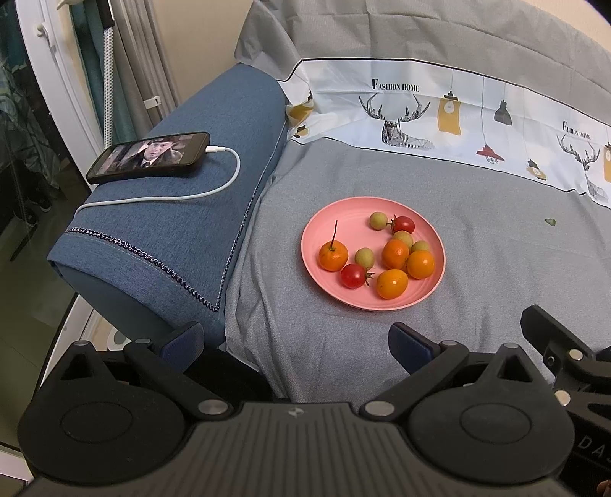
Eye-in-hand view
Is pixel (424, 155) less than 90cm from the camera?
yep
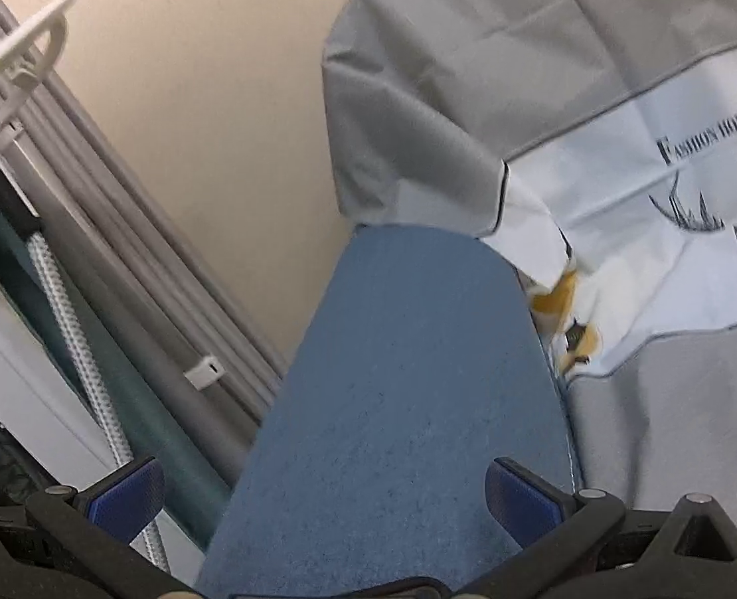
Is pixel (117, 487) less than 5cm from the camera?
nope
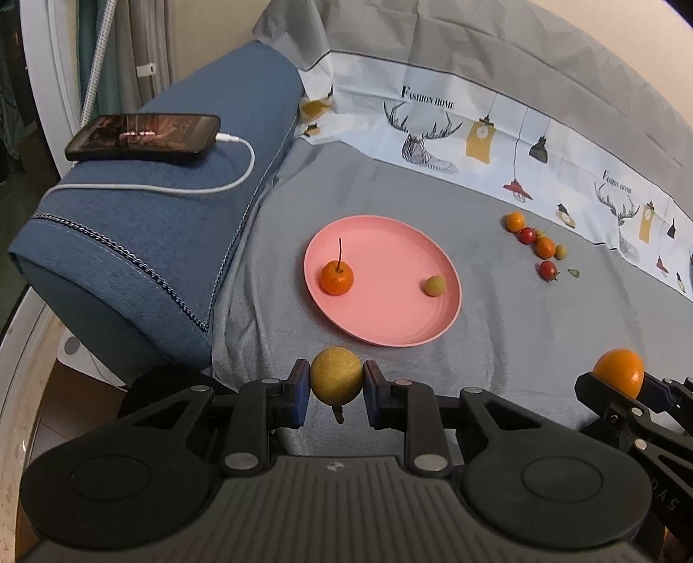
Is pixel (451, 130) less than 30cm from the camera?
nope
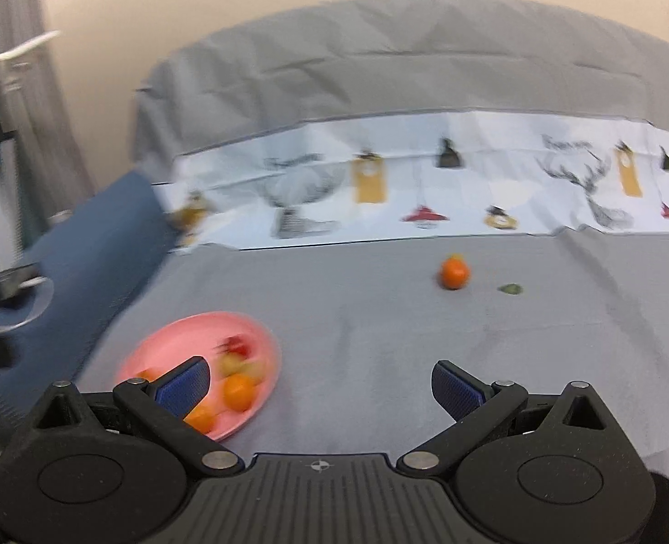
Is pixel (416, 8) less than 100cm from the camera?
yep
